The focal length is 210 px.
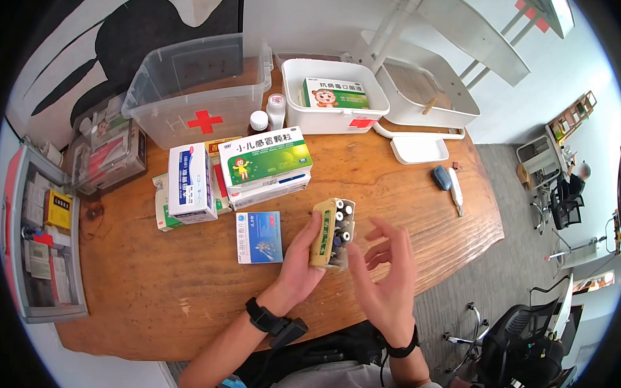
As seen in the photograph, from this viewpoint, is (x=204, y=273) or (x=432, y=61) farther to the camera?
(x=432, y=61)

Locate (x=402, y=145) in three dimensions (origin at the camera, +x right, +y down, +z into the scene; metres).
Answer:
(0.229, -0.122, 0.477)

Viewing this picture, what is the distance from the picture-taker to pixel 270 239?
0.347 m

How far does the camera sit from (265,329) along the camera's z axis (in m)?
0.273

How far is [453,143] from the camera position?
575 millimetres

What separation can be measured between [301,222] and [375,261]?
15.5 centimetres

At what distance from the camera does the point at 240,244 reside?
33.5 cm

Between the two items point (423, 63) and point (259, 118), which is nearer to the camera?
point (259, 118)

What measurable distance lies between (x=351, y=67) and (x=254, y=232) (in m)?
0.411

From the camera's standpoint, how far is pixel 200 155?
0.276 metres

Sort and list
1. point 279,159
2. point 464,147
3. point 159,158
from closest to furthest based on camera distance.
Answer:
point 279,159 < point 159,158 < point 464,147

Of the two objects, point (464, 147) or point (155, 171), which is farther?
point (464, 147)

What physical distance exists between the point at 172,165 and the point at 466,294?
6.437ft

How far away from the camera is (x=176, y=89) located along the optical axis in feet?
1.270

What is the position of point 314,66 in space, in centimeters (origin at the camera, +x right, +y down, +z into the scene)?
(0.8, -28.8, 41.2)

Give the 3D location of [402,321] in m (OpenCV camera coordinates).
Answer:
(0.121, 0.170, 0.222)

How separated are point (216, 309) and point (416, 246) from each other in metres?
0.435

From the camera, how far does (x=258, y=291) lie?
337 millimetres

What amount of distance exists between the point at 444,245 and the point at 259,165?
1.538ft

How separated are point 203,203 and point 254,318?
0.607 feet

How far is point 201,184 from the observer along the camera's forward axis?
0.265 metres

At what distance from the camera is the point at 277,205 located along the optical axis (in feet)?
1.285

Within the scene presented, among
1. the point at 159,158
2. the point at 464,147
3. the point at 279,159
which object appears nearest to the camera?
the point at 279,159
